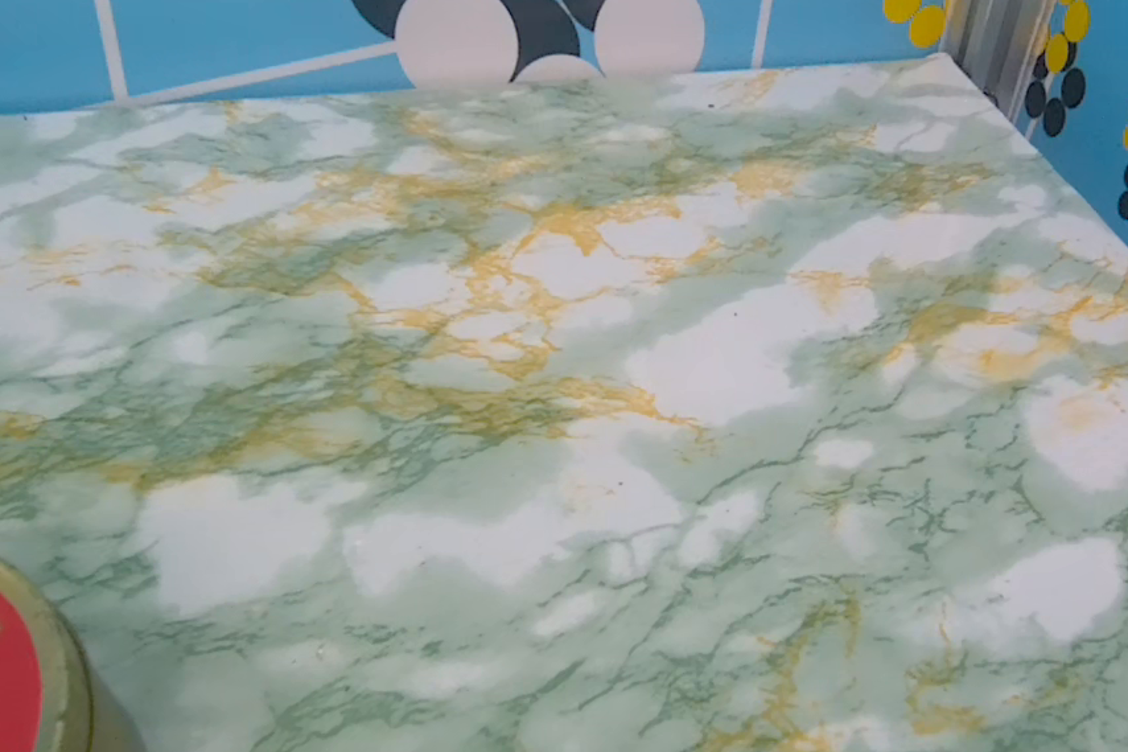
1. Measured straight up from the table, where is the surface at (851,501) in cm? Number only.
0.0
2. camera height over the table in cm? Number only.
18.3
